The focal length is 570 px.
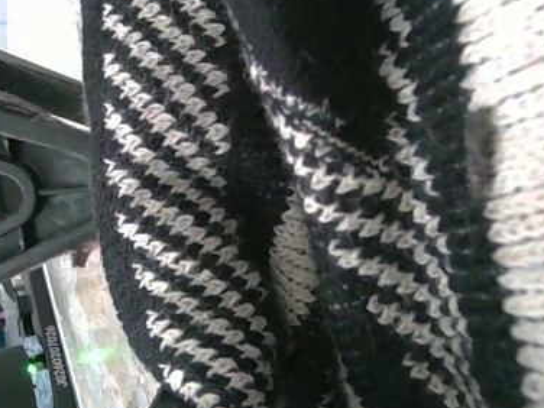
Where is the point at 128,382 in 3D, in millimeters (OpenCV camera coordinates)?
(-58, 72, 226)

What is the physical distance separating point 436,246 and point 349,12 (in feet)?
0.09

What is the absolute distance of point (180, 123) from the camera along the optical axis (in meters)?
0.08

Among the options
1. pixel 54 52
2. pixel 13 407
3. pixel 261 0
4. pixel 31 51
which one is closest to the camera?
pixel 261 0

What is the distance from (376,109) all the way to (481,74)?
0.01 m

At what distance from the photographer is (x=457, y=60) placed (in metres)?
0.06

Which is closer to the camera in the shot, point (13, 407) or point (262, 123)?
point (262, 123)

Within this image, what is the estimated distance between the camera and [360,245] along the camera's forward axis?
0.07 m

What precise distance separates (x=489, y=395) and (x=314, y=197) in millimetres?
28

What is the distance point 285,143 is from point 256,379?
33 millimetres

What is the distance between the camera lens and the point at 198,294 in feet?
0.26

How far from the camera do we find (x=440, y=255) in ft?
0.21

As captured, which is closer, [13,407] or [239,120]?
[239,120]

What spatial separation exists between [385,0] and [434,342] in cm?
4.0

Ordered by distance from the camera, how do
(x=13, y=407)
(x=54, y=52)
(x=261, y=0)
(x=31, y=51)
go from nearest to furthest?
(x=261, y=0)
(x=54, y=52)
(x=13, y=407)
(x=31, y=51)

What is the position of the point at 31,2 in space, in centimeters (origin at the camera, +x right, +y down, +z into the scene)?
(-15.0, -12.6, 33.5)

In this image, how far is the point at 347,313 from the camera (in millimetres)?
72

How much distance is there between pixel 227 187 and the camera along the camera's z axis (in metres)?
0.08

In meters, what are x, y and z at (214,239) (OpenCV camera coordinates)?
(-0.008, 0.005, 0.081)

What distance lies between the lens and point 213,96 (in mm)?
80

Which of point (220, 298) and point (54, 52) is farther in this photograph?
point (54, 52)

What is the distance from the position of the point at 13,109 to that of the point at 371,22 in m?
0.06

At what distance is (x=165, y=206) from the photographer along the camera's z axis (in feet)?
0.26
